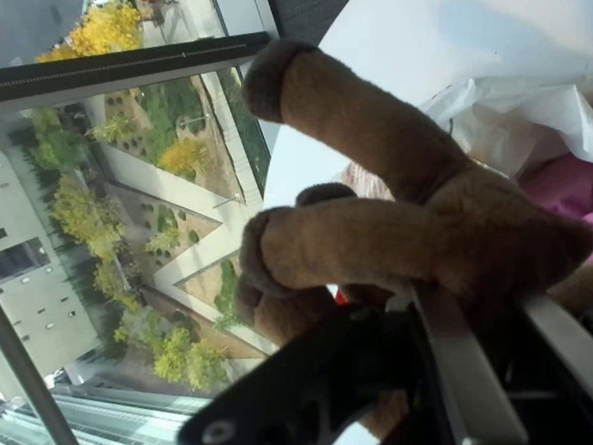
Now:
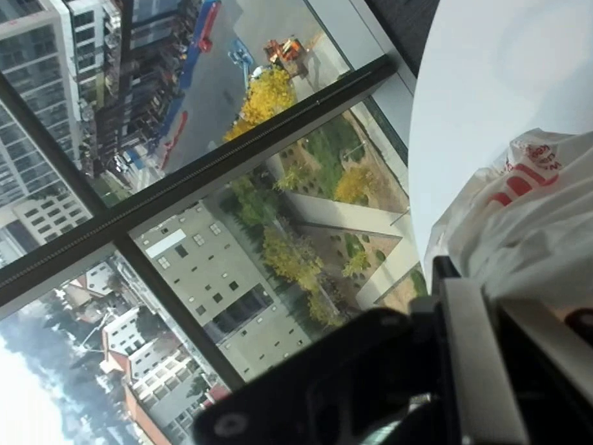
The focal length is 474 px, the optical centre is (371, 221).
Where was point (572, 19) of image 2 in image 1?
[439, 54]
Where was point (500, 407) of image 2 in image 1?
on the gripper
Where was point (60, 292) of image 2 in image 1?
out of view
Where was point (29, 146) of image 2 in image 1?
out of view
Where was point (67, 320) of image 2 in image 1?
out of view
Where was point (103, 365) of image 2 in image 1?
out of view
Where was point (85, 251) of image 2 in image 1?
out of view
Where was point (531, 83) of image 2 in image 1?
[396, 95]
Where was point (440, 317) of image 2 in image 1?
on the gripper
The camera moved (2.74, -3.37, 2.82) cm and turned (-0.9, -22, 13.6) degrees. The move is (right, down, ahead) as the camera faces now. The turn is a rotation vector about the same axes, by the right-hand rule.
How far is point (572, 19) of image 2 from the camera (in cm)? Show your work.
In image 1: (439, 54)
Lens distortion: small
With the camera's turn undone = (439, 54) rotated by (0.9, 22, -13.6) degrees = (594, -12)
Disparity in y = -12 - 19 = -31 px
Pixels from centre = -12 - 221 = -233 px
Depth = (focal length · move down - pixels from centre · move ahead) / disparity = (474 · (-3.37) - (-233) · 2.82) / (-31) = (-1597.38 - (-657.06)) / (-31) = -940.32 / (-31) = 30.3 cm
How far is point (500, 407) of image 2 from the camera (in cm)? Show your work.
In image 1: it moves with the camera, so can't triangulate
Depth by eye ≈ 8.1 cm
